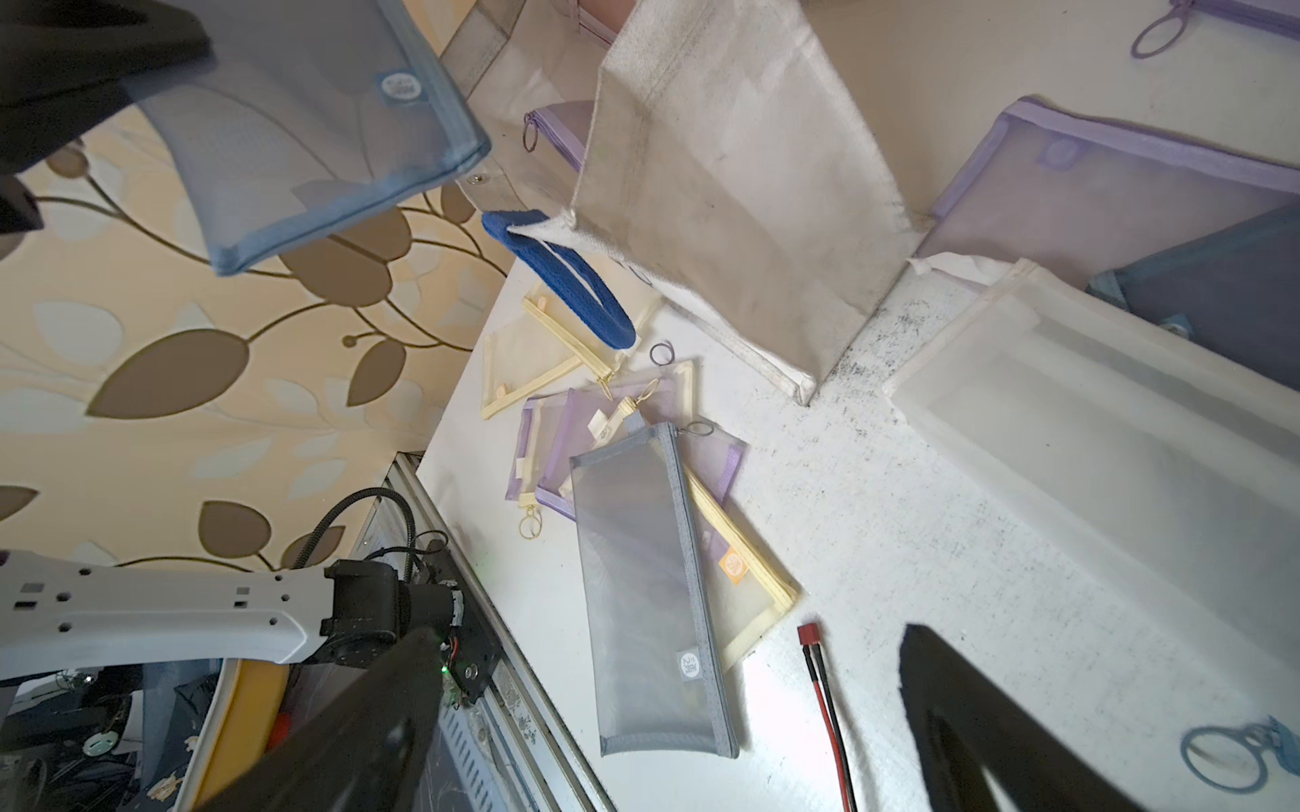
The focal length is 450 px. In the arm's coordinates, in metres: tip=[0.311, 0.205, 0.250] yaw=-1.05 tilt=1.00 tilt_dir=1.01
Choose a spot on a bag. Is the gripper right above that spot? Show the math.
Bag: pixel (1072, 193)
Going straight down, the gripper lands at: (894, 615)
Error right in the picture ≈ 0.138 m
Error up in the picture ≈ 0.224 m
Picture right, in the arm's axes = (cos(yaw), sin(yaw)) = (cos(-1.05), sin(-1.05)) = (0.498, -0.867)
Picture up, in the arm's axes = (-sin(yaw), cos(yaw)) = (0.867, 0.498)
Move = error right × picture right + error up × picture up = 0.138 × (0.498, -0.867) + 0.224 × (0.867, 0.498) = (0.263, -0.008) m
Target = tip + move = (0.311, 0.205) + (0.263, -0.008) = (0.574, 0.197) m
Distance to move = √(0.263² + (-0.008)²) = 0.263 m
Lined up (within 0.02 m)? 0.263 ≥ 0.02, so no
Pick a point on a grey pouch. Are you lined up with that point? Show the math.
Grey pouch: pixel (661, 697)
Going straight down, the gripper lands at: (894, 615)
Error right in the picture ≈ -0.174 m
Error up in the picture ≈ -0.060 m
Picture right, in the arm's axes = (cos(yaw), sin(yaw)) = (cos(-1.05), sin(-1.05)) = (0.498, -0.867)
Picture up, in the arm's axes = (-sin(yaw), cos(yaw)) = (0.867, 0.498)
Move = error right × picture right + error up × picture up = -0.174 × (0.498, -0.867) + (-0.060) × (0.867, 0.498) = (-0.139, 0.121) m
Target = tip + move = (0.311, 0.205) + (-0.139, 0.121) = (0.172, 0.326) m
Distance to move = √((-0.139)² + 0.121²) = 0.184 m
Lined up (within 0.02 m)? 0.184 ≥ 0.02, so no
